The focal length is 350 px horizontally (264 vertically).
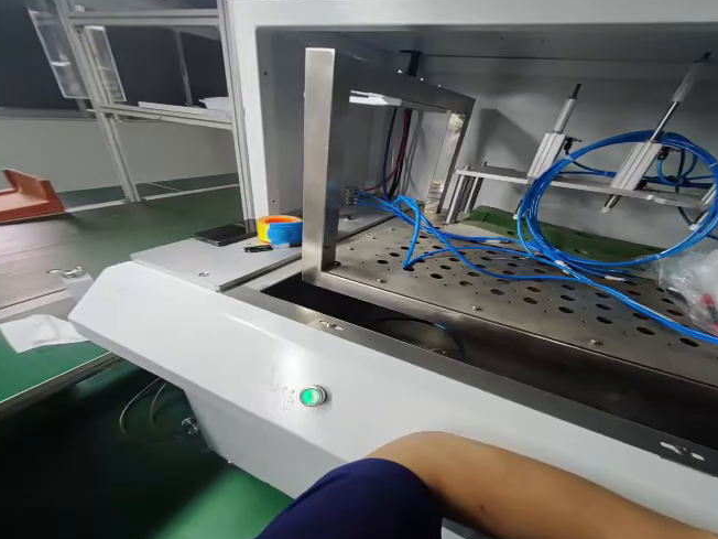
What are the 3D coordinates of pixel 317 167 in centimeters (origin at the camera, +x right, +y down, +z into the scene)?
(-5.4, -17.6, 47.1)

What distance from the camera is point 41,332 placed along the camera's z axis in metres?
0.738

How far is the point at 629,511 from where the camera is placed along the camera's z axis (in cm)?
23.2

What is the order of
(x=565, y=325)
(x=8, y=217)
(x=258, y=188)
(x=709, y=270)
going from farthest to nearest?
1. (x=8, y=217)
2. (x=258, y=188)
3. (x=709, y=270)
4. (x=565, y=325)

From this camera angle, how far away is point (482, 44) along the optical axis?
2.619 feet

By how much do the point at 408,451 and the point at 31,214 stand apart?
1.765 metres

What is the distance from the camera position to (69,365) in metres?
0.671

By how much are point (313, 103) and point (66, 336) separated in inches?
29.94

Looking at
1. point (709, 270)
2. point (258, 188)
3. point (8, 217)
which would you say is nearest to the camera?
point (709, 270)

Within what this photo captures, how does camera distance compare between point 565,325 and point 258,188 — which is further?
point 258,188

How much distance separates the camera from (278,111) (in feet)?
2.343

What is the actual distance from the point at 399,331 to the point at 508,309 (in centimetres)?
47.1

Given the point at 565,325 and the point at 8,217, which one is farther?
the point at 8,217

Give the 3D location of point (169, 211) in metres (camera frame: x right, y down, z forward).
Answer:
(-0.976, -0.392, 1.841)

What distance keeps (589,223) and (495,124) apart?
463 mm

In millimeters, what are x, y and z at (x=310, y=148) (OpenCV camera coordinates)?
(-61, -205, 462)

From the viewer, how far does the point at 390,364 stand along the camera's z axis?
406mm

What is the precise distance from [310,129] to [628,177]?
608 millimetres

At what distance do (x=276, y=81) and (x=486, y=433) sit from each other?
80.9 cm

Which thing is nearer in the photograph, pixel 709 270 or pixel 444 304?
pixel 444 304

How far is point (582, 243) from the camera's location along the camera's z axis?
2.536 feet

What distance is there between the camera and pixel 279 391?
0.411 m

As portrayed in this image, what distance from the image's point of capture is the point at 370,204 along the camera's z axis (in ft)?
3.442
